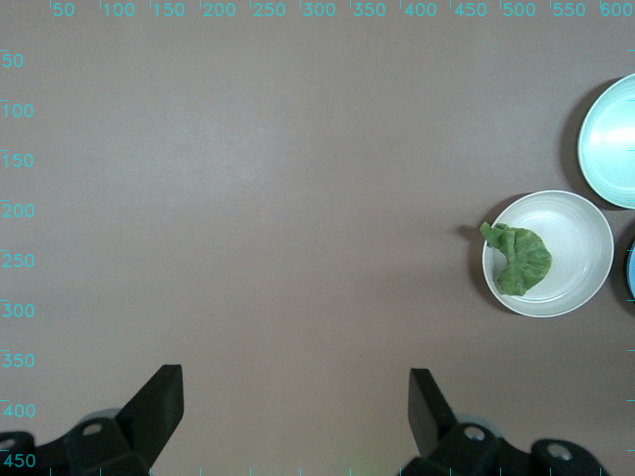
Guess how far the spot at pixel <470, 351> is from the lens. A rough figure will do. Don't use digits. twenty-five inches
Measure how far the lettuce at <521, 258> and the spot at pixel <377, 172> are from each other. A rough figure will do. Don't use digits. ten inches
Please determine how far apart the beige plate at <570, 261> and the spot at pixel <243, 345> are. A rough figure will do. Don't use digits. twenty-one inches
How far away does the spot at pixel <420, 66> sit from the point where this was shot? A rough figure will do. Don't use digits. twenty-two inches
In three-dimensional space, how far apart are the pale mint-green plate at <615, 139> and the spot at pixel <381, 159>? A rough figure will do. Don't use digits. fourteen inches
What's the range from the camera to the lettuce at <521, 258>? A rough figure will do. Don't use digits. twenty-three inches
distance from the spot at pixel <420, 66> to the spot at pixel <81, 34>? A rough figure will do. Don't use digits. twenty inches
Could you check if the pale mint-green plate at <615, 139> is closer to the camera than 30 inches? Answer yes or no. yes
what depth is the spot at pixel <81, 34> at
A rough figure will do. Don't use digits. twenty-three inches
